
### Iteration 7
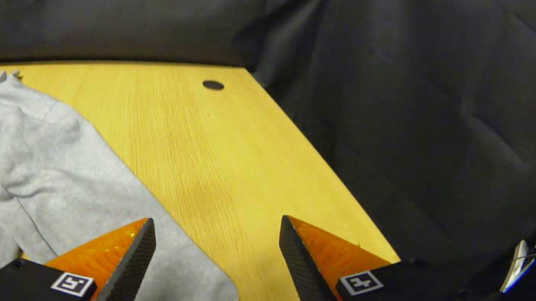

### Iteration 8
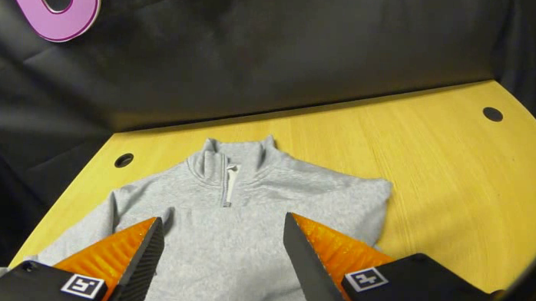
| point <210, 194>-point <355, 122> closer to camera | point <210, 194> |
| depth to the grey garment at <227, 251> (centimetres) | 27.0 |
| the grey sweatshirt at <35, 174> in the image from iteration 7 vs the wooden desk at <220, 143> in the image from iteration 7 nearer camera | grey sweatshirt |
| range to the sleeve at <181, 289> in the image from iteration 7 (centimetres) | 18.9 |
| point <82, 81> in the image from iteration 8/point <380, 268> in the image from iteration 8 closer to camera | point <380, 268> in the image from iteration 8 |
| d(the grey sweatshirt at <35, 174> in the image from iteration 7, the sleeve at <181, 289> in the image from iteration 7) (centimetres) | 23.4 |
